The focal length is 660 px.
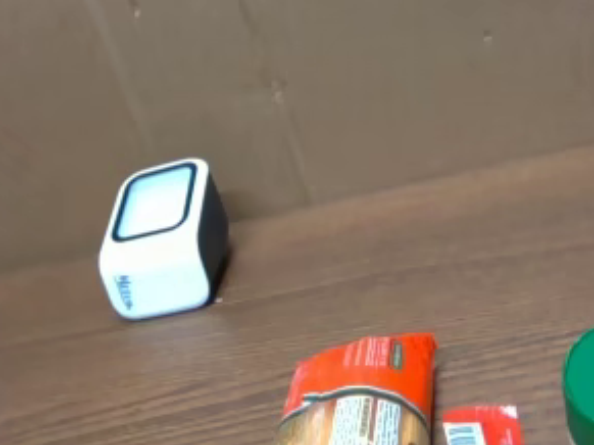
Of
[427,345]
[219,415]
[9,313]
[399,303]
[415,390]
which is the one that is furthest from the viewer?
[9,313]

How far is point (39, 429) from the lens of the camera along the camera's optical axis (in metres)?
0.459

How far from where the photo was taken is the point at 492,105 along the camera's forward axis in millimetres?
591

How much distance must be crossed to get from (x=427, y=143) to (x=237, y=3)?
8.48 inches

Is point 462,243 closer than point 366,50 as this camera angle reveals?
Yes

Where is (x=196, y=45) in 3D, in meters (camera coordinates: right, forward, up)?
(-0.093, 0.617, 0.164)

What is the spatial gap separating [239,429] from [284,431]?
0.065m

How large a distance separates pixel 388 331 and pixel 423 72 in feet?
0.863

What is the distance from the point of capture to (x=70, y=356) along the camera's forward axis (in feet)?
1.779

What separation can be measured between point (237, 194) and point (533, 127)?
29.3 cm

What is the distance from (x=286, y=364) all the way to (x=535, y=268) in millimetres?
179

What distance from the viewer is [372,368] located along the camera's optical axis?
0.342m

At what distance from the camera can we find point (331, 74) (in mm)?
605

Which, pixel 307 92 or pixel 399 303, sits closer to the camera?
pixel 399 303

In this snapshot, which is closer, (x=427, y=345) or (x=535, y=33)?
(x=427, y=345)

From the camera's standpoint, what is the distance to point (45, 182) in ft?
2.363

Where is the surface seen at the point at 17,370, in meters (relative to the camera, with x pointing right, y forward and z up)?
(-0.231, 0.546, -0.122)

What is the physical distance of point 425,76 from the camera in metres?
0.591

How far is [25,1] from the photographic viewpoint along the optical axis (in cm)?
62.8

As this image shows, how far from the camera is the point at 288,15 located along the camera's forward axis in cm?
58.8

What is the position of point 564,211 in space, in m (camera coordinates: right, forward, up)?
(0.203, 0.500, 0.009)

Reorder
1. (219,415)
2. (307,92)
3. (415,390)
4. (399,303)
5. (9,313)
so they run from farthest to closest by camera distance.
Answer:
(9,313) > (307,92) > (399,303) > (219,415) > (415,390)

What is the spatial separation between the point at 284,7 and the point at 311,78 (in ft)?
0.222
